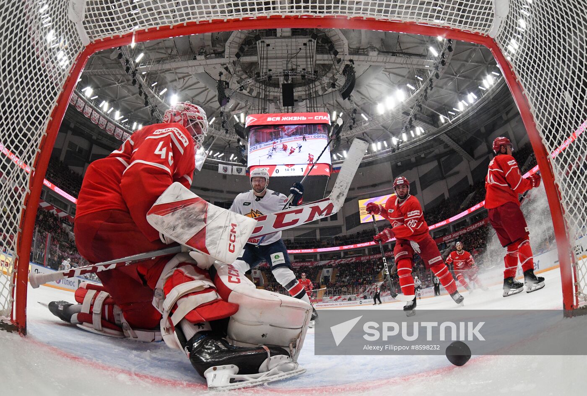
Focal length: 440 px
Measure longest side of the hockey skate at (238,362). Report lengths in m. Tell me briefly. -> It measures roughly 0.38 metres.
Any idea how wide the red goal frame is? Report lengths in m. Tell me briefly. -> Something like 1.79 metres.
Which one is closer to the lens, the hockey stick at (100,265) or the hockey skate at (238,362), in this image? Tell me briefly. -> It's the hockey skate.
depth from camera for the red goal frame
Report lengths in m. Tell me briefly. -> 1.97 metres from the camera.
